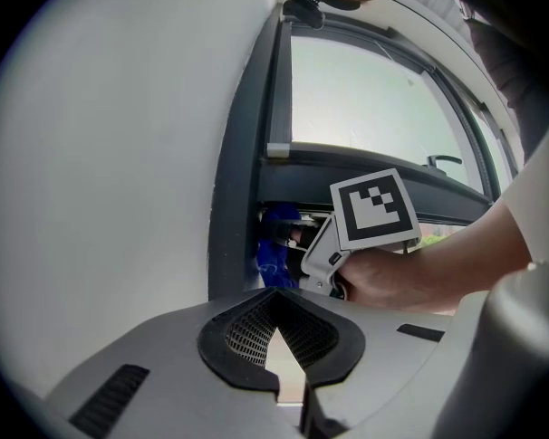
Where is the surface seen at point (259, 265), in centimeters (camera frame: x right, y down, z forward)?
(-2.2, 6.9, 19.6)

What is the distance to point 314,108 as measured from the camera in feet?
0.914

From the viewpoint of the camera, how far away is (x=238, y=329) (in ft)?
0.197

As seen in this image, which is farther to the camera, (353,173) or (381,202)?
(353,173)

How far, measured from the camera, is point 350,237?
10.3cm

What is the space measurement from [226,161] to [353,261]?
172 mm

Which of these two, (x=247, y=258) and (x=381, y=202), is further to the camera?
(x=247, y=258)

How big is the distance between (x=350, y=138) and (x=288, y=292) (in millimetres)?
342

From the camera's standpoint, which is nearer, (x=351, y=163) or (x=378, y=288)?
(x=378, y=288)

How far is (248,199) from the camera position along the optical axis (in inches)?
5.79

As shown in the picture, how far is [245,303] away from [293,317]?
35 millimetres

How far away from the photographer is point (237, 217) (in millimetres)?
145

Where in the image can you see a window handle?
(431, 162)

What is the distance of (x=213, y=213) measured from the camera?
0.146 metres

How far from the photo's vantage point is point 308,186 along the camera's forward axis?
192mm

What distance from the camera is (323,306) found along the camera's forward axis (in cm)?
7.3

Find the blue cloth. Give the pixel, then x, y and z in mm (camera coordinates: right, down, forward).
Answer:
(272, 252), at (-3, 49, 194)

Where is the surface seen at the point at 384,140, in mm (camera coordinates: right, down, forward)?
(282, -202, 264)
